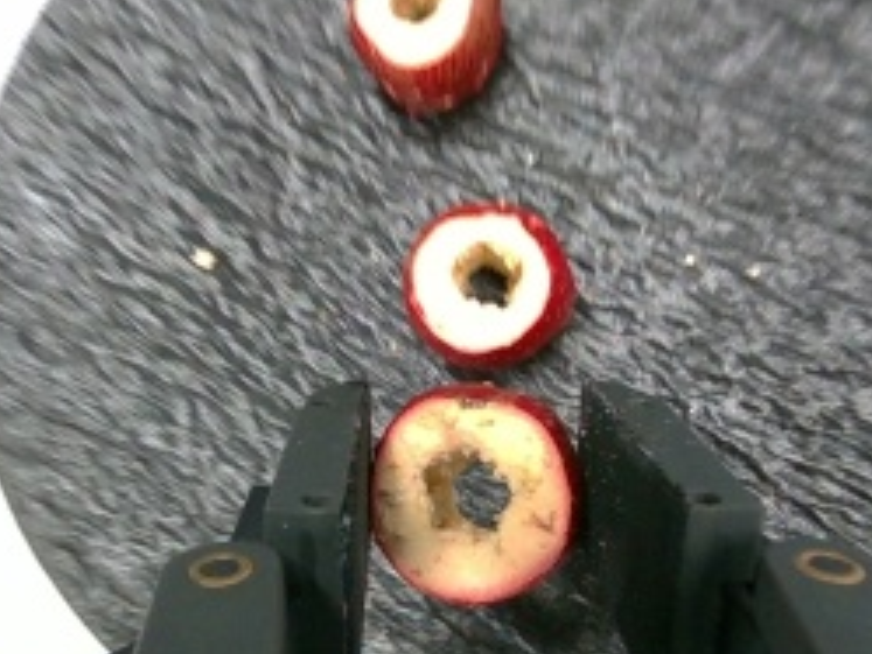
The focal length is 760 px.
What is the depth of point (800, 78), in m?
0.138
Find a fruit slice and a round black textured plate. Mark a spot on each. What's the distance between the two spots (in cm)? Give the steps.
Fruit slice: at (474, 543), depth: about 8.2 cm
Round black textured plate: at (768, 134), depth: about 14.0 cm
Offset across the image: about 8.7 cm
Depth offset = 14.0 - 8.2 = 5.8 cm
Distance = sqrt(offset across the image^2 + depth offset^2) = sqrt(8.7^2 + 5.8^2) = 10.5 cm
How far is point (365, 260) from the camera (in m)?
0.161
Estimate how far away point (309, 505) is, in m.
0.073
